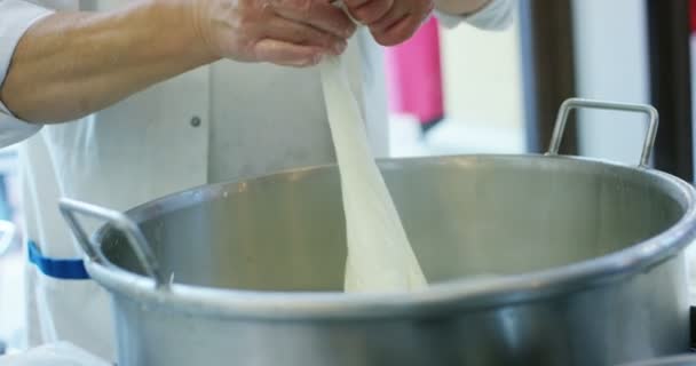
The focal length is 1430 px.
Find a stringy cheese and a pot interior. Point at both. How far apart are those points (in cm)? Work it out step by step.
Stringy cheese: at (365, 198), depth ≈ 141.5 cm
Pot interior: at (427, 206), depth ≈ 153.7 cm
Offset across the image ≈ 6.9 cm
Depth offset = 153.7 − 141.5 = 12.2 cm
Total distance = √(offset across the image² + depth offset²) = √(6.9² + 12.2²) = 14.0 cm
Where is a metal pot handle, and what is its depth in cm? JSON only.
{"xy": [609, 108], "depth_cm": 137.5}
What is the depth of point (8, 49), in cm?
142.8
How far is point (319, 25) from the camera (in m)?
1.34
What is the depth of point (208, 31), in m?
1.38
